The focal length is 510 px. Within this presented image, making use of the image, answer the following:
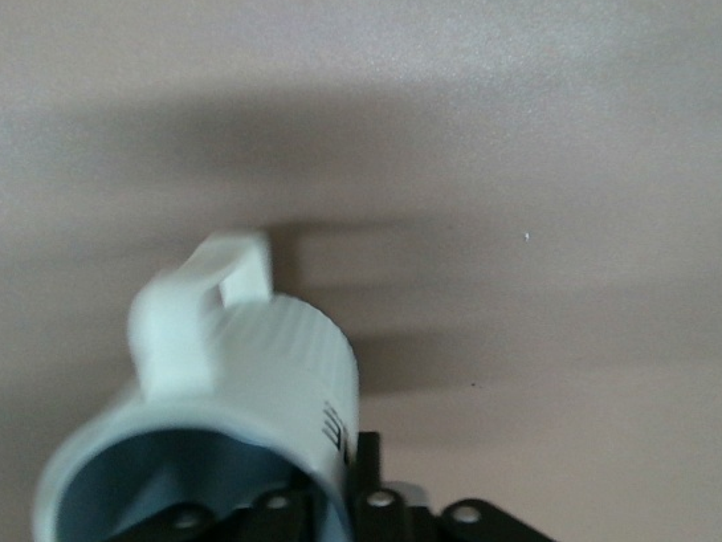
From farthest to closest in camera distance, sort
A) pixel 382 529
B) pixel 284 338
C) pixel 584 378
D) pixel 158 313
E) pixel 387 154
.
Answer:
pixel 584 378
pixel 387 154
pixel 284 338
pixel 158 313
pixel 382 529

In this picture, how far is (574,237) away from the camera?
20.8 centimetres

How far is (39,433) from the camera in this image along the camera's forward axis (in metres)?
0.248

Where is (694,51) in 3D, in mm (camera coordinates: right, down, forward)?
(124, -82, 184)

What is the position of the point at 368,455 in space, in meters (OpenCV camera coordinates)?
(0.002, 0.052, 0.143)

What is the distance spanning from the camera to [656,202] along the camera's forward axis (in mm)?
202

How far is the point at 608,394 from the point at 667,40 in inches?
5.87

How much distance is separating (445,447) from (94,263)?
7.00 inches

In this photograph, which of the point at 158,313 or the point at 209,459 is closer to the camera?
the point at 158,313

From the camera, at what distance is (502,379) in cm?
23.0

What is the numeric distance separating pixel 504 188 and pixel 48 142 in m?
0.181

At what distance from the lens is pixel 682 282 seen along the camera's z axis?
0.697ft

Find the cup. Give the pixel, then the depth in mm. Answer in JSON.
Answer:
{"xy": [253, 375], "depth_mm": 153}

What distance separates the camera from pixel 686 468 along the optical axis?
0.242 metres

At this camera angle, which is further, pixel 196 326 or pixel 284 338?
pixel 284 338

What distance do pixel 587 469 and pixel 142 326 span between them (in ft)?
0.701

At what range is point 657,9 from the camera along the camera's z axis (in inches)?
7.11

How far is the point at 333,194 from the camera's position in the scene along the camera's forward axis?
20.7 centimetres
